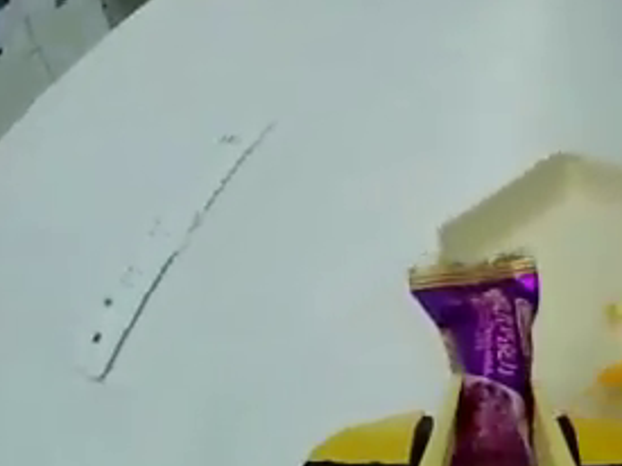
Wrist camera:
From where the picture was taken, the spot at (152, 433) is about 30.9 cm away.
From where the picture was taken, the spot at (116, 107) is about 63.9 cm away.
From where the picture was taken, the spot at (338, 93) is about 48.7 cm away.
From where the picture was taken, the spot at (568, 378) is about 23.4 cm away.
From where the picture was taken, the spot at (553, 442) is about 8.2 cm away.
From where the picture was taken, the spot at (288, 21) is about 65.0 cm away.
